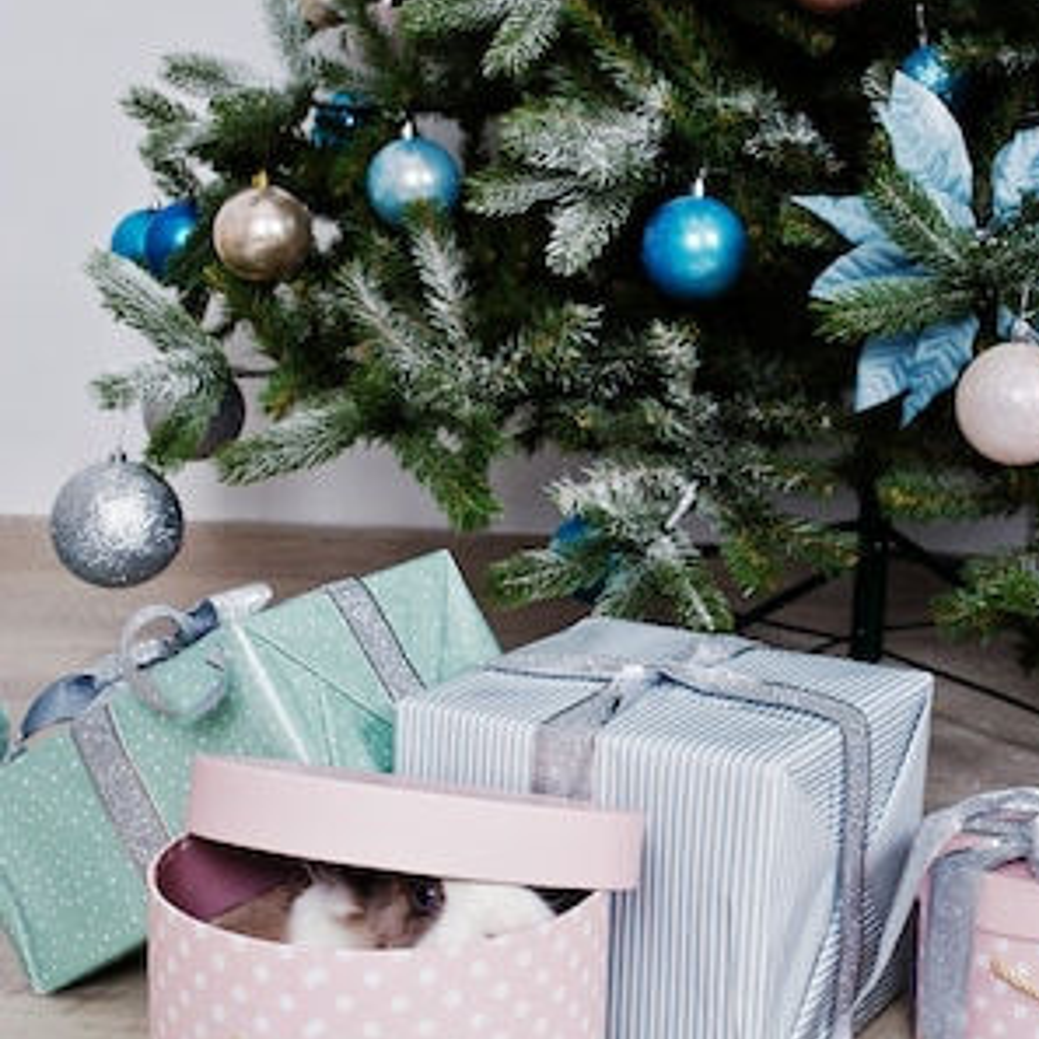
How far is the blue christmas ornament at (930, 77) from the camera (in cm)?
139.1
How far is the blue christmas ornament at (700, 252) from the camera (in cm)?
135.8
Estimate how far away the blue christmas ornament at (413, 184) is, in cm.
143.5
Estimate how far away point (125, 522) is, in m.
1.543
